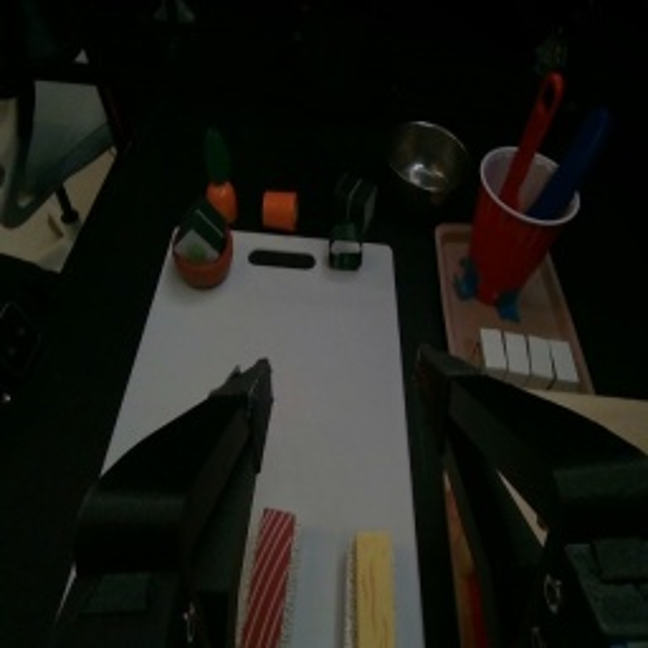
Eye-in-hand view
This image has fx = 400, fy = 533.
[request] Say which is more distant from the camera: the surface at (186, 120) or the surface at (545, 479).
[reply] The surface at (186, 120) is more distant.
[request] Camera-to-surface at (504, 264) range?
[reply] I'd estimate 42.6 centimeters.
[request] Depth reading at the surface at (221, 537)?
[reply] The camera is 10.7 centimeters from the surface at (221, 537).
